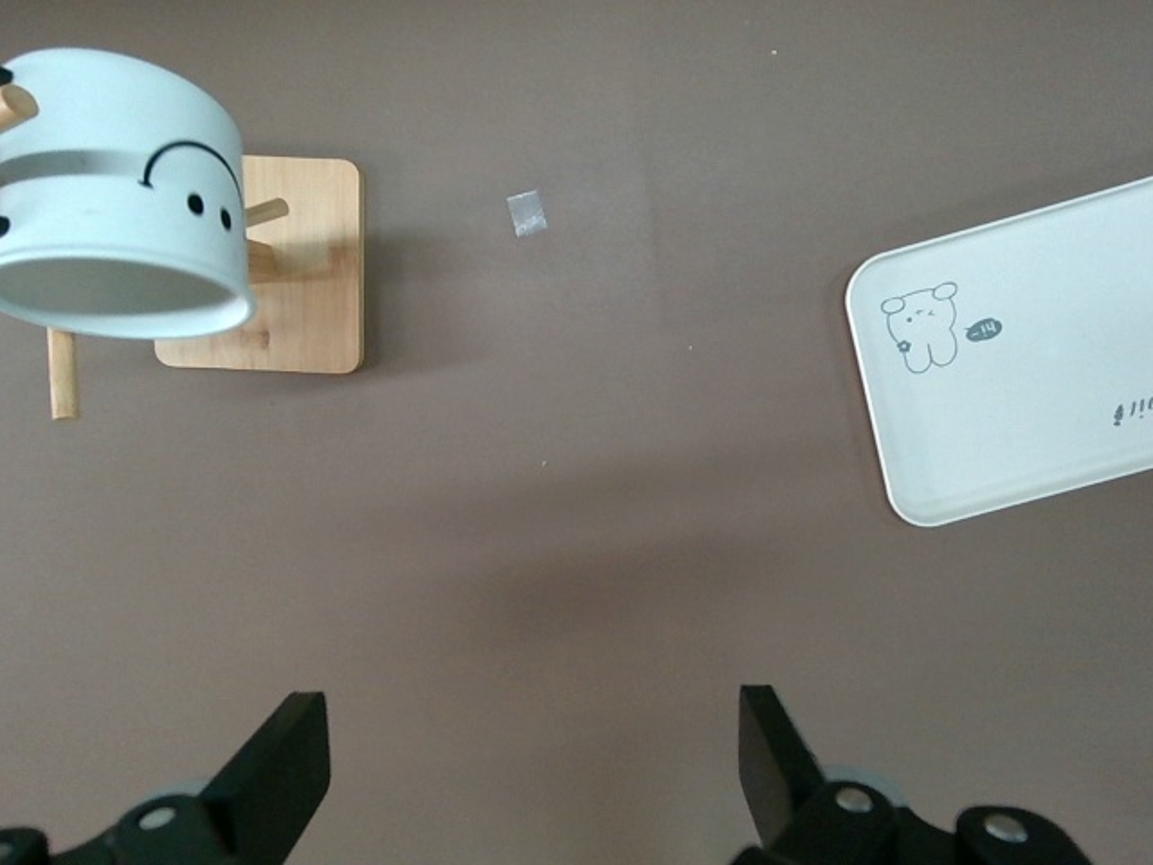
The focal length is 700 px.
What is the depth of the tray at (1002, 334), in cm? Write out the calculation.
Real span ≈ 22.1 cm
Edges: (990, 223), (1060, 490)
Span in pixels = √((1060 − 990)² + (490 − 223)²) = 276 px
Depth = focal length × real span / span in pixels = 700 × 22.1 / 276 = 56.1 cm
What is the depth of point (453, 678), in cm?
58.9
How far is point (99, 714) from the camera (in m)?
0.60
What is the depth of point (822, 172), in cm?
52.5
